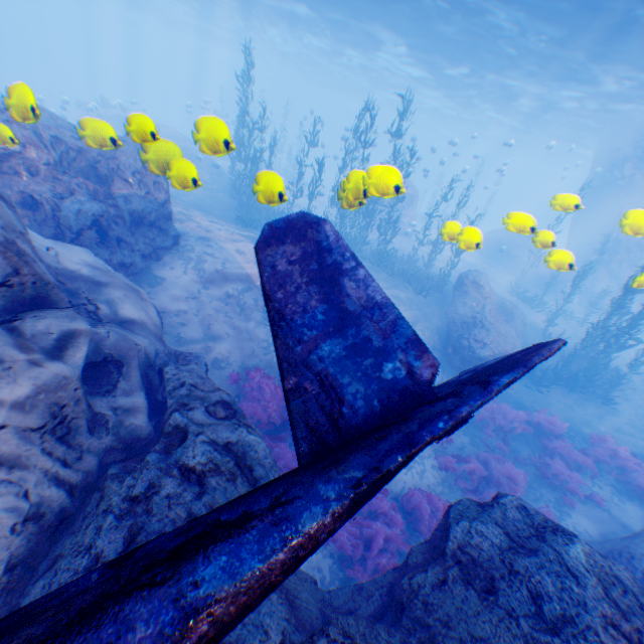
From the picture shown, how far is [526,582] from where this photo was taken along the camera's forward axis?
137 inches

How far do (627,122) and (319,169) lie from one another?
24703 mm

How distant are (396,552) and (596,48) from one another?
76.9ft

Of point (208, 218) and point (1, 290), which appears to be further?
point (208, 218)

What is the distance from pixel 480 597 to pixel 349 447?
261cm

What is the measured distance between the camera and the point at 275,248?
11.5ft

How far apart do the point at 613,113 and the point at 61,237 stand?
33628mm

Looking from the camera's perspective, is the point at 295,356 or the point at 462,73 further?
the point at 462,73

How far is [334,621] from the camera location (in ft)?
10.6

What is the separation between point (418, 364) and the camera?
126 inches

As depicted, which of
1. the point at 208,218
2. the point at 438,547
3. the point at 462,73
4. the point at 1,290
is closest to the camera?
the point at 1,290

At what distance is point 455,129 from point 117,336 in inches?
2443

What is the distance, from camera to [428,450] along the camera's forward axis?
10.6 m

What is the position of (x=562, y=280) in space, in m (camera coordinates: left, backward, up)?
(-18.57, -24.81, 3.22)

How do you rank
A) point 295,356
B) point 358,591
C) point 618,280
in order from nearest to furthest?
point 295,356 < point 358,591 < point 618,280

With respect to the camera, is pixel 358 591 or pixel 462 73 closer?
pixel 358 591

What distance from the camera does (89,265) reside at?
21.4 ft

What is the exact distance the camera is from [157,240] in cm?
1008

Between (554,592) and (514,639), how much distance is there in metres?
0.69

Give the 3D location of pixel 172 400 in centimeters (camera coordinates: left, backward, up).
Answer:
(210, -453, -111)

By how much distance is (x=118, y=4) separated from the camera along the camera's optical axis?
45375mm

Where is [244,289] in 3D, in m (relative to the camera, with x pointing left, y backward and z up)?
(2.65, -10.93, 1.11)

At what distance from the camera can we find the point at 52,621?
6.03ft
